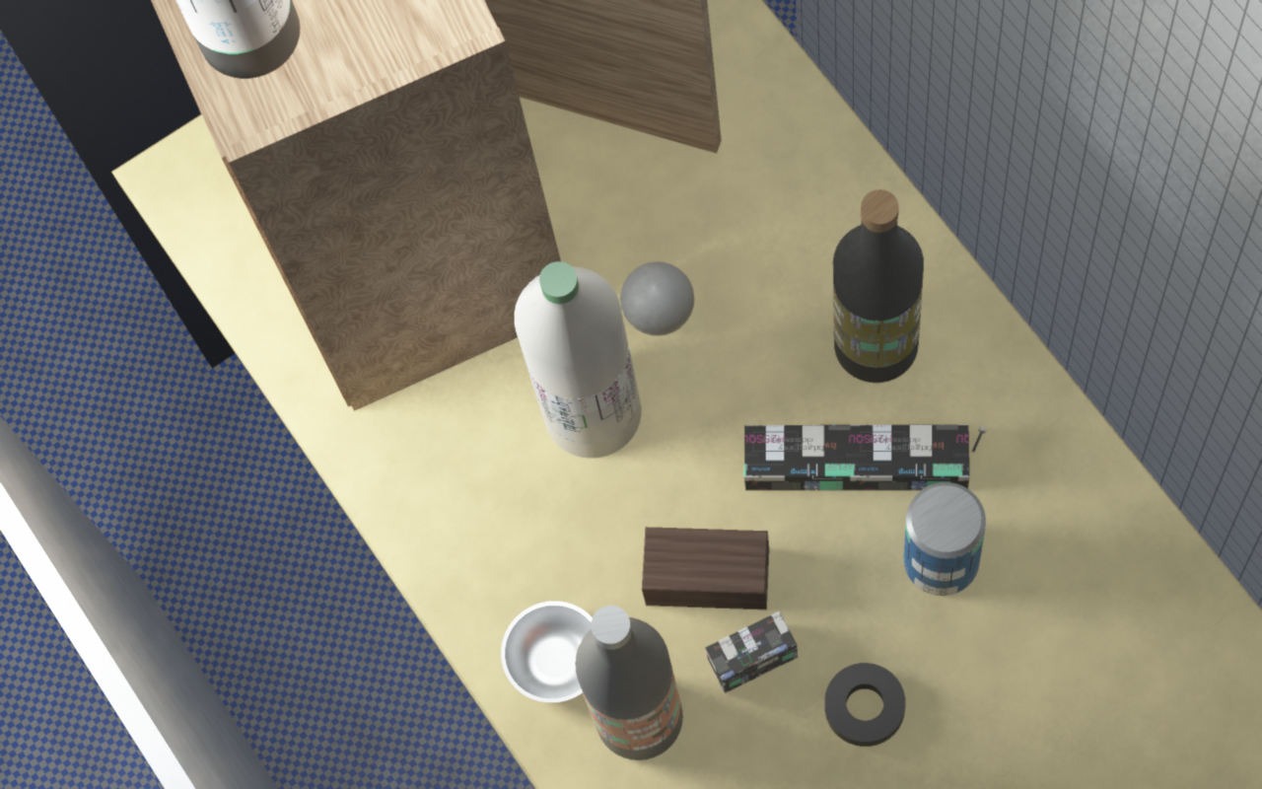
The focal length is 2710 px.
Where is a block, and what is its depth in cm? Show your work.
Location: (705, 568)
Opposite edges: (643, 566), (768, 570)
Apparent span = sqrt((768 - 643)^2 + (570 - 566)^2) = 125 px
Physical span ≈ 10.7 cm
Depth = focal length * physical span / apparent span = 2710 * 10.7 / 125 = 232.0 cm
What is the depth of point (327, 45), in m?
1.98
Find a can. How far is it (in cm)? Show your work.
Location: (944, 538)
Opposite edges: (905, 535), (982, 542)
Apparent span = sqrt((982 - 905)^2 + (542 - 535)^2) = 77 px
Physical span ≈ 6.3 cm
Depth = focal length * physical span / apparent span = 2710 * 6.3 / 77 = 221.7 cm
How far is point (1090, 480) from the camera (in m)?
2.38
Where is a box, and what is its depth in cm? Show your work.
Location: (855, 457)
Opposite edges: (744, 457), (968, 457)
Apparent span = 968 - 744 = 224 px
Physical span ≈ 19.4 cm
Depth = focal length * physical span / apparent span = 2710 * 19.4 / 224 = 234.7 cm
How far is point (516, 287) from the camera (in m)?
2.37
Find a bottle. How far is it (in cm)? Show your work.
Location: (877, 293)
Opposite edges: (833, 286), (922, 286)
Apparent span = 922 - 833 = 89 px
Physical span ≈ 7.4 cm
Depth = focal length * physical span / apparent span = 2710 * 7.4 / 89 = 225.3 cm
